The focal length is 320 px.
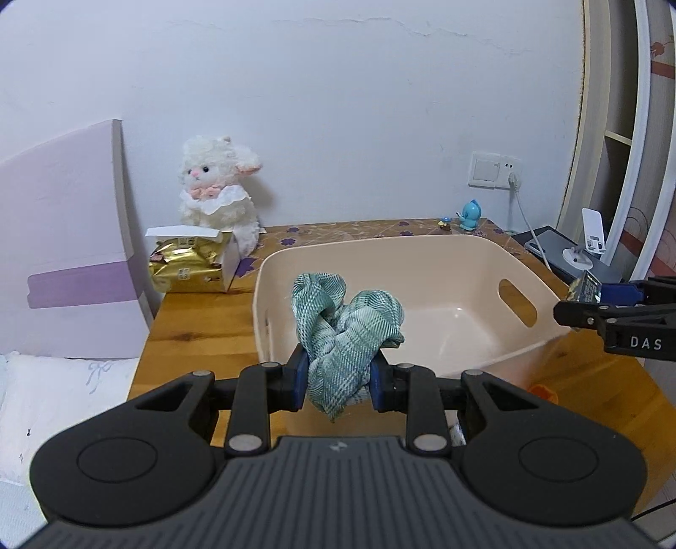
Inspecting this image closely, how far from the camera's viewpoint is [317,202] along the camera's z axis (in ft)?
2.217

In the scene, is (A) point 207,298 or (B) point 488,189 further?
(B) point 488,189

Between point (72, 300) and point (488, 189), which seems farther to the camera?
point (488, 189)

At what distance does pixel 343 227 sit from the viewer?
0.684 meters

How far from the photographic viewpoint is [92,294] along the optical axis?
54.5 cm

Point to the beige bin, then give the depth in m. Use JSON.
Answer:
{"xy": [427, 249], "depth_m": 0.392}

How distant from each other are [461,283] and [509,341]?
0.111 metres

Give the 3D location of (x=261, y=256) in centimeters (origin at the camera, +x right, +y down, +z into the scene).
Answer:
(-14.2, -3.4, 57.0)

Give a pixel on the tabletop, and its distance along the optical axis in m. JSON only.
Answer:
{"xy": [199, 321], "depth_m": 0.416}

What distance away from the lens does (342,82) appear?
54.3 cm

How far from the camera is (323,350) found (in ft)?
0.434

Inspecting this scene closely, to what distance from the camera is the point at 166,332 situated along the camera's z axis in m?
0.390

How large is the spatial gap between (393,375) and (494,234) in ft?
2.269

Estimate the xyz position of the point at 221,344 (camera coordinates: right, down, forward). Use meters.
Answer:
(-0.151, 0.090, 0.381)

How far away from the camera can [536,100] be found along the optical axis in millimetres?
611

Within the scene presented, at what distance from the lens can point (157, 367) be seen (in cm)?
33.9

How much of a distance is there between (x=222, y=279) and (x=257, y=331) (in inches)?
10.07

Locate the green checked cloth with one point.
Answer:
(347,327)

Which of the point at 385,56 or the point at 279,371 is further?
the point at 385,56

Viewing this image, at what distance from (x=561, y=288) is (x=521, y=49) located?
0.586m
